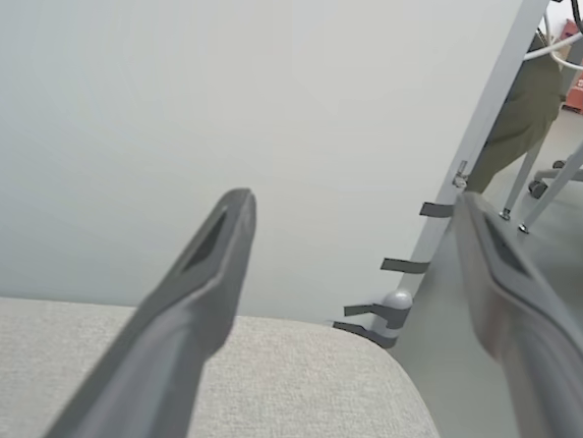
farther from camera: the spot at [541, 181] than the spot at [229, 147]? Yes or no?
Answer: Yes
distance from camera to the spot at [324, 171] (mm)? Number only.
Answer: 578
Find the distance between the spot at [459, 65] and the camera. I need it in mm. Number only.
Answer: 510
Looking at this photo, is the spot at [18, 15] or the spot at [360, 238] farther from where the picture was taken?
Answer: spot at [360, 238]
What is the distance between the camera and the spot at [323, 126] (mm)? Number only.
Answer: 544
